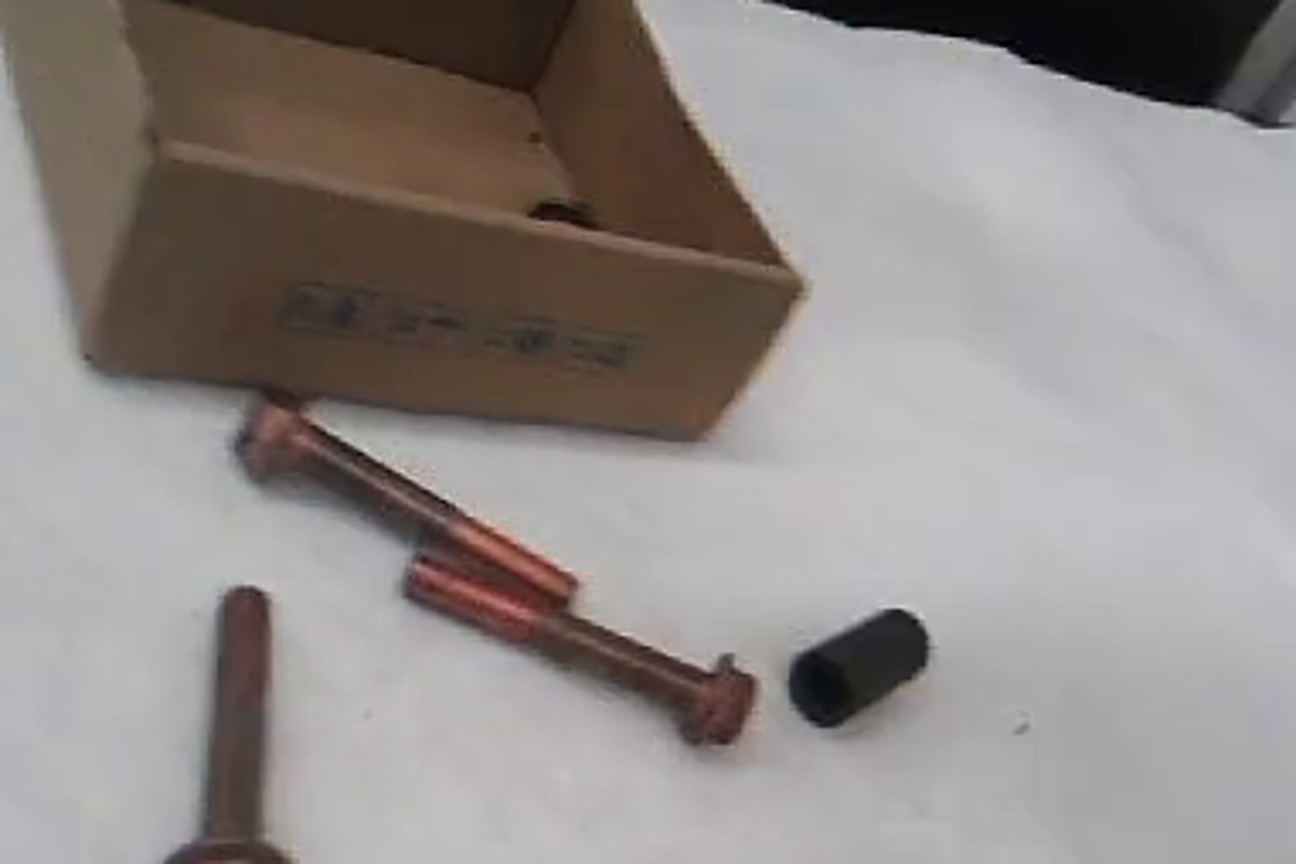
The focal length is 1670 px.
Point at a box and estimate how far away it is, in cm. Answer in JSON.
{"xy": [443, 301], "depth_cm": 34.8}
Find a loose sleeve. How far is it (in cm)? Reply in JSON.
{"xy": [858, 668], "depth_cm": 36.2}
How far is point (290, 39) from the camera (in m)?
0.446
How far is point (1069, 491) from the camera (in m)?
0.498
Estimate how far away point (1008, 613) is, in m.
0.435
